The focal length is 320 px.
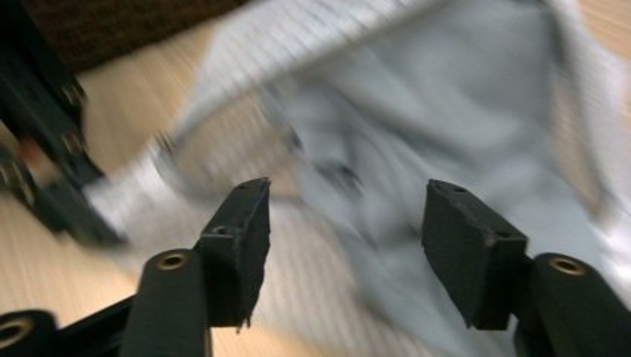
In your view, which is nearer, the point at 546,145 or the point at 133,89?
the point at 546,145

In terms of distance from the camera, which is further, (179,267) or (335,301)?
(335,301)

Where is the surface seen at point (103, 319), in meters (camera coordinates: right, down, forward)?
(-0.042, 0.028, 0.063)

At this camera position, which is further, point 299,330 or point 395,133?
point 395,133

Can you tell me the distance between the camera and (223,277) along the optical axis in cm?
6.9

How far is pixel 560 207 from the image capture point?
0.17m

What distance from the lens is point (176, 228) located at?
0.17m

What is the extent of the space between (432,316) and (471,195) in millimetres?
74

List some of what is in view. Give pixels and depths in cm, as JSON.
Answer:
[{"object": "pale grey garment", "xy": [447, 112], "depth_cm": 20.5}]

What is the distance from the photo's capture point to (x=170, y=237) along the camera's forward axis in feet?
0.56

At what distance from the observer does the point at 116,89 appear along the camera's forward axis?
237 mm

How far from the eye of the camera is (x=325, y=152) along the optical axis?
19.8 cm

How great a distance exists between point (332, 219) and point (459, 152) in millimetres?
87

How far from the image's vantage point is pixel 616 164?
0.599ft

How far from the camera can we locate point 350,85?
0.706 ft

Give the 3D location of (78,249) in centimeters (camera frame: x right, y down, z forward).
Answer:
(-12.6, 3.8, 17.1)

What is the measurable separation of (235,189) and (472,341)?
0.354ft

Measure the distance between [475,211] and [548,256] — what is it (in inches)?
0.67
